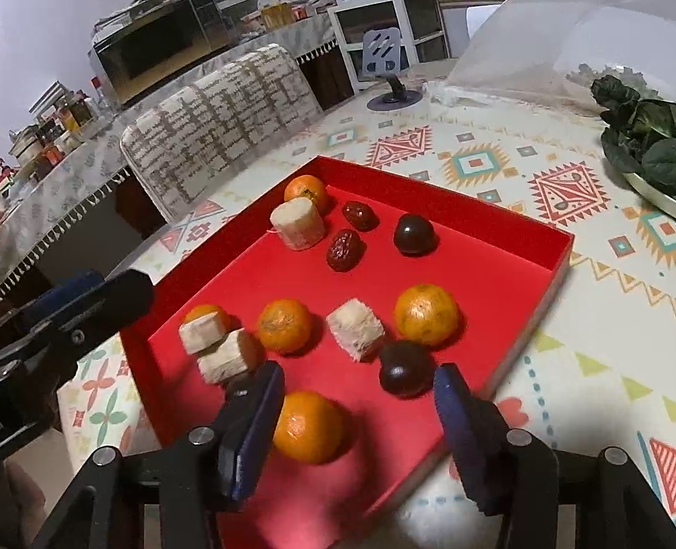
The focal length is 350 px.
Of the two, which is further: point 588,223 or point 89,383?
point 89,383

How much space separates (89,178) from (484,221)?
1.18 metres

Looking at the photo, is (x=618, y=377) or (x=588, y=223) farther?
(x=588, y=223)

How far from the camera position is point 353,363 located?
189 mm

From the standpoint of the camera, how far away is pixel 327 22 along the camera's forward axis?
1.25 meters

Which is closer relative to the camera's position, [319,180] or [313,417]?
[313,417]

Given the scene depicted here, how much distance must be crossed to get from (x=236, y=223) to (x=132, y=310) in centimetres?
17.6

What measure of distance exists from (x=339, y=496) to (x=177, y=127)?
0.61m

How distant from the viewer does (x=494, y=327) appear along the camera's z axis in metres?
0.18

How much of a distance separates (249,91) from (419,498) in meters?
0.69

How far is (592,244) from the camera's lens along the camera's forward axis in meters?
0.19

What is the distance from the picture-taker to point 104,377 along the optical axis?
0.25 metres

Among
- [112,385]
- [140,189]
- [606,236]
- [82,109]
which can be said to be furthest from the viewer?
[140,189]

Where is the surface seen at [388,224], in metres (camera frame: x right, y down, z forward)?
(0.038, -0.038, 0.259)

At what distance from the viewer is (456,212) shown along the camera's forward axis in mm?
220

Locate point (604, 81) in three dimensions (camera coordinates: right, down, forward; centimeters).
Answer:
(23.8, -17.9, 20.7)

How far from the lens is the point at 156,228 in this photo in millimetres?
1355

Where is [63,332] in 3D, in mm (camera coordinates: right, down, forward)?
(-90, 18, 85)

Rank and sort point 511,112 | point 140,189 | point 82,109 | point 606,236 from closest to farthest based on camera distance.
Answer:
point 606,236
point 511,112
point 82,109
point 140,189

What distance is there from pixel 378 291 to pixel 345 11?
1493 mm

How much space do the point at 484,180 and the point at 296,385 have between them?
0.22 m

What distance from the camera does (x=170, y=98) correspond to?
52.1 cm

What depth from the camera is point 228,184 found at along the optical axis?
1.372 feet
